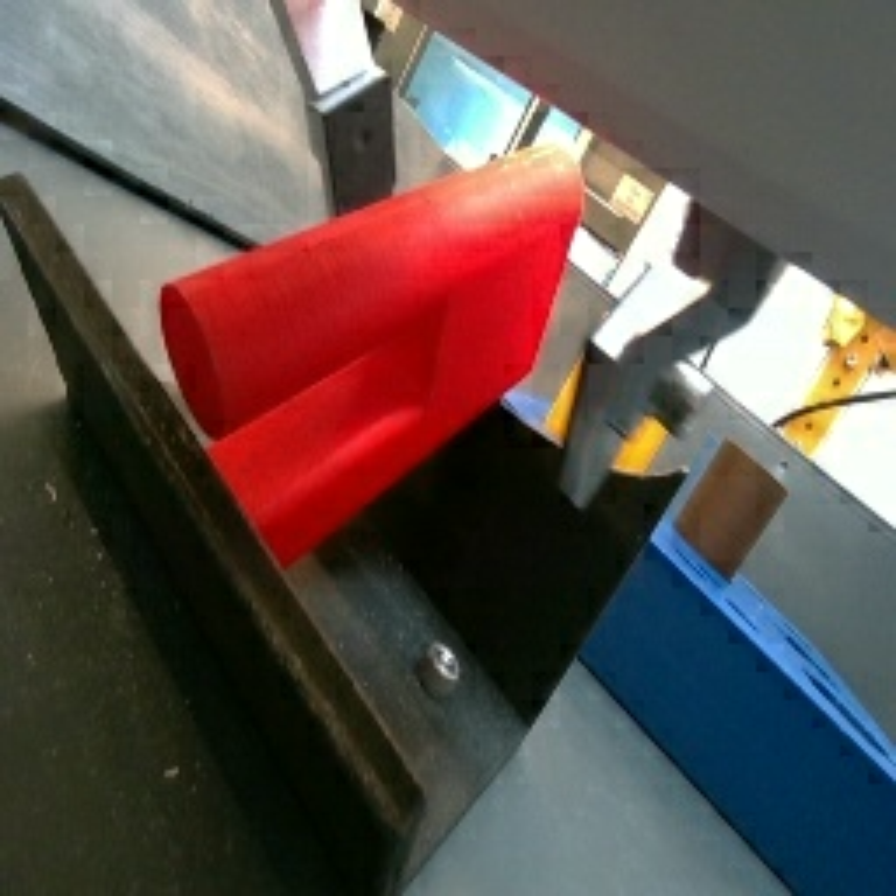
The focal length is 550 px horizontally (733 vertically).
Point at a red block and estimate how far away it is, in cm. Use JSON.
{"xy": [330, 358], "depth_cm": 9.4}
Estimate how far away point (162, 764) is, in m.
0.087
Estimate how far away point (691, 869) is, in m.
0.172
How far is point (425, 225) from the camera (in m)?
0.106
